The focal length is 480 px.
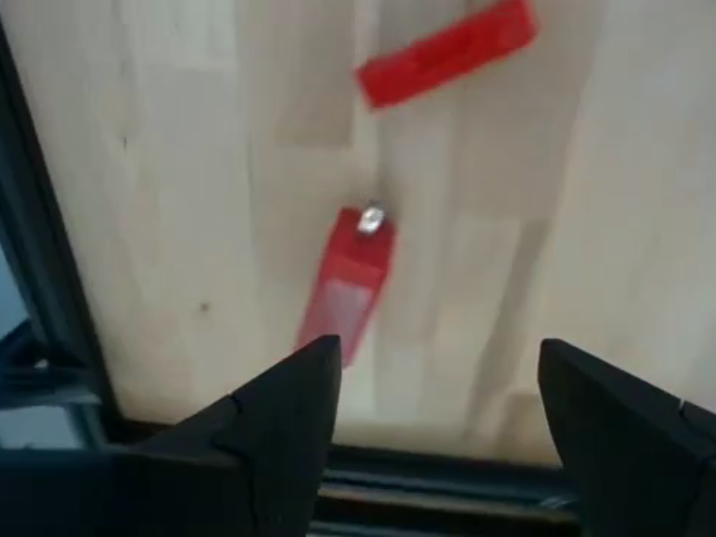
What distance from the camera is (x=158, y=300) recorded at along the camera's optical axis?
27.1cm

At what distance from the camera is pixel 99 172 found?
238mm

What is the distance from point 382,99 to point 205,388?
21.2 centimetres

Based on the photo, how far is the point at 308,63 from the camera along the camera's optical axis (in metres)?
0.200

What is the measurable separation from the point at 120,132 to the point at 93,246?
67 millimetres

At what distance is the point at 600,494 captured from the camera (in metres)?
0.076

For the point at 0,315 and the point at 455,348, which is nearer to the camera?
the point at 455,348

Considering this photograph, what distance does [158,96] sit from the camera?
215mm

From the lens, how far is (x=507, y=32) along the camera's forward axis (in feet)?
0.503

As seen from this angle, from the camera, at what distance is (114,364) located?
301 millimetres

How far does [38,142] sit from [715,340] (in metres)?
0.346

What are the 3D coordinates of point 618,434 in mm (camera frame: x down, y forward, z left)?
(26, 71, -40)

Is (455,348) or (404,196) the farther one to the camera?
(455,348)

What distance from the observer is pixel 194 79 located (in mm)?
210

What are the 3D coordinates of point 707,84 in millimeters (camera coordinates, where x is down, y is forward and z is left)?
(-73, 180, -138)

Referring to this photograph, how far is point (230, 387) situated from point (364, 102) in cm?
18.7

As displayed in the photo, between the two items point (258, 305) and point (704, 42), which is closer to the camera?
point (704, 42)

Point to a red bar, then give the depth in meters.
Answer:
(448, 52), 0.159 meters
